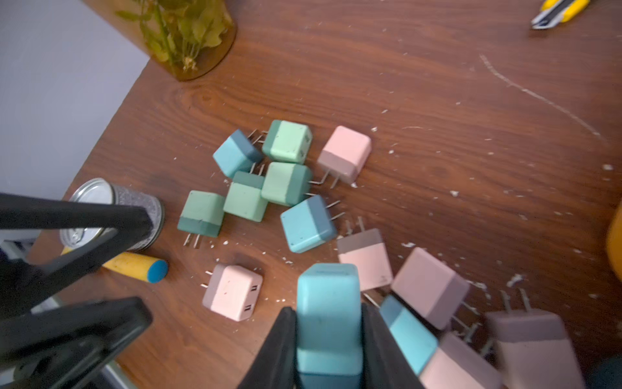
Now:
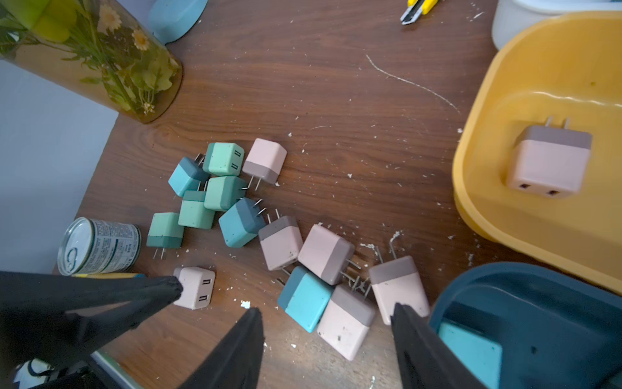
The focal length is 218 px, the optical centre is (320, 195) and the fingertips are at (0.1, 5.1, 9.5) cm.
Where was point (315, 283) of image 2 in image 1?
[417, 323]
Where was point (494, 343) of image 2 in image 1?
out of view
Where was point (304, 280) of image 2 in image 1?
[401, 316]
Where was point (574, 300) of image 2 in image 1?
out of view
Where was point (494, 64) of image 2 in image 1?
out of view
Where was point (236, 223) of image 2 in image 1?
[307, 225]
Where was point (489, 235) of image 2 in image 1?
out of view
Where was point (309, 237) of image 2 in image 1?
[410, 262]
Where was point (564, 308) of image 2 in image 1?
out of view
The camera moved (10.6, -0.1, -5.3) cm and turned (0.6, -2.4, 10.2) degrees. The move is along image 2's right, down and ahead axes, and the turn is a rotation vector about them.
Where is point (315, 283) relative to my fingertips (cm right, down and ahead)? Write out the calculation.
Same point in image 1: (417, 323)
Lens distortion: small
Corrected for the turn = (417, 323) rotated by (-0.6, 2.4, -10.2) degrees = (451, 308)
Shift in x = 451 − 315 = 136 px
Pixels from centre = 451 − 320 = 131 px
Depth = (focal length × move right − pixels from centre × move ahead) / shift = (218 × 10.6 − 131 × (-5.3)) / 136 = (2310.8 − (-694.3)) / 136 = 3005.1 / 136 = 22.1 cm
Right of the camera ≈ -0.6 cm
Down from the camera ≈ 8.3 cm
From the fingertips = (right, down, depth) − fingertips = (-0.6, 8.3, 22.1) − (0.1, 5.1, 9.5) = (-0.7, 3.2, 12.6) cm
Between the fingers? no
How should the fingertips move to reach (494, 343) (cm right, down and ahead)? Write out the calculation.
Same point in image 1: out of view, so can't triangulate
Depth ≈ 15.8 cm
Right of the camera ≈ 12.6 cm
Down from the camera ≈ 10.0 cm
From the fingertips = (right, down, depth) − fingertips = (12.6, 10.0, 15.8) − (0.1, 5.1, 9.5) = (12.5, 4.9, 6.3) cm
Between the fingers? no
